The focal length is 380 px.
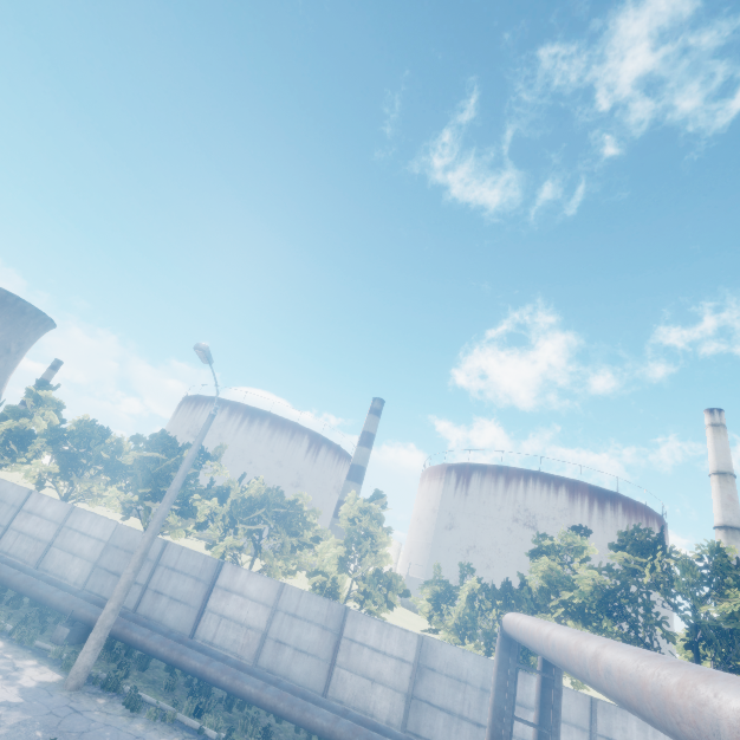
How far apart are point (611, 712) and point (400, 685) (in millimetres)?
6885

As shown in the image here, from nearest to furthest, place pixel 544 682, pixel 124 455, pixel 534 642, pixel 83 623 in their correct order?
pixel 534 642 < pixel 544 682 < pixel 83 623 < pixel 124 455

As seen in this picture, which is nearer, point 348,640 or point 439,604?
point 348,640

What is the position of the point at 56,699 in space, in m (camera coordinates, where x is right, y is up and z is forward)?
(-8.29, -8.74, 9.87)

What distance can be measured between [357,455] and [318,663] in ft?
216

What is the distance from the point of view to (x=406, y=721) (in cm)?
1280

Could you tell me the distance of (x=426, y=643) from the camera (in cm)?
1389

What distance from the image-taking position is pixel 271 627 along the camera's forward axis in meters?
14.8

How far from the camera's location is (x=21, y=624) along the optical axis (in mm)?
12578

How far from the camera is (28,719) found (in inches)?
346

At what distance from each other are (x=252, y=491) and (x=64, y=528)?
8697 millimetres

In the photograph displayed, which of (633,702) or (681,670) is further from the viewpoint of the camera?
(633,702)

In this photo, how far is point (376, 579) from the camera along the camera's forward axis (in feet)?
57.2

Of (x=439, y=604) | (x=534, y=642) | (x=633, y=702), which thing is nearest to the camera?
(x=633, y=702)

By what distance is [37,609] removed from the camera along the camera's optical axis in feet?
46.1

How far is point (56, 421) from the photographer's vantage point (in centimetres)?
2966

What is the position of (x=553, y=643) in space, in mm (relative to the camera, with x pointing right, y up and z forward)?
(2726, -4099, 5617)

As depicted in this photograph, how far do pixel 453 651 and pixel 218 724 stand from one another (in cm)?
793

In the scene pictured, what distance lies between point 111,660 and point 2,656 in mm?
3087

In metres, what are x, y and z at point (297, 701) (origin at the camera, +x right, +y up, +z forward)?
(-2.19, -10.02, 11.28)

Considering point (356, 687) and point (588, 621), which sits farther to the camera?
point (588, 621)

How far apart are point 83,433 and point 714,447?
96.0 metres

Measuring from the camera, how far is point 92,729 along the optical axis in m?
9.15
